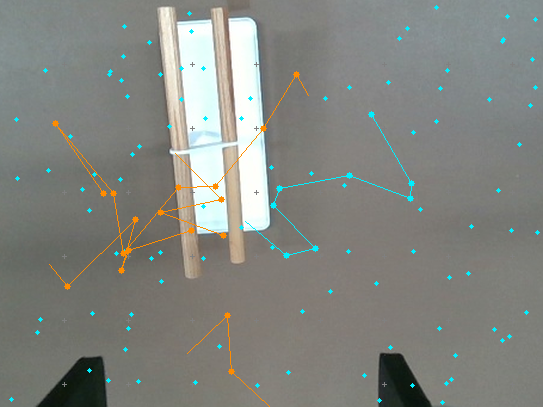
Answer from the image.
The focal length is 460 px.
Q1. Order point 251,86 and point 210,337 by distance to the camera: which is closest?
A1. Point 251,86.

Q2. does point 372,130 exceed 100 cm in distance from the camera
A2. Nope.

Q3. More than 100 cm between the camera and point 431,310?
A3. Nope.

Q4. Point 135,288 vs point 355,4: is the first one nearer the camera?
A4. Nope.

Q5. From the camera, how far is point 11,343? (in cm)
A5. 59.7 cm.

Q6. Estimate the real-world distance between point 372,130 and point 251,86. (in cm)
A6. 14.8 cm.

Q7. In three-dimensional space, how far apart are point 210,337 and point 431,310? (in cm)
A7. 28.4 cm.

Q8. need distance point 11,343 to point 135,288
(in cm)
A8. 18.2 cm.

